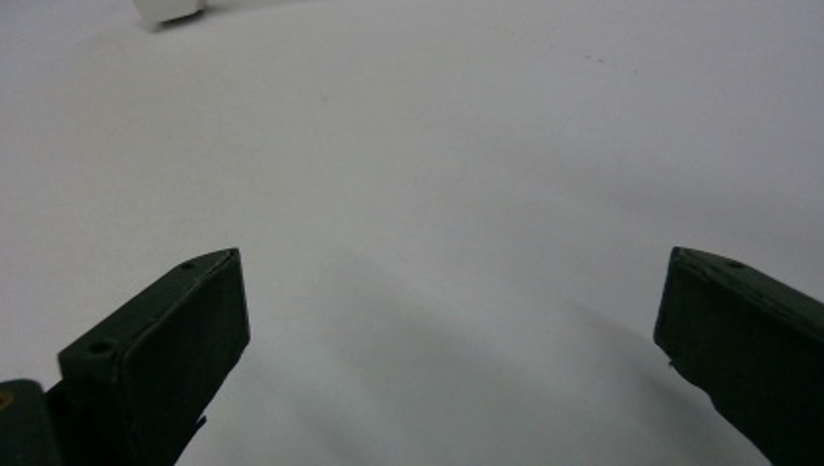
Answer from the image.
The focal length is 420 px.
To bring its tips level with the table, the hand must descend 2.0 centimeters.
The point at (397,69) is 0.0 centimeters above the table.
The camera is 11.7 centimeters above the table.
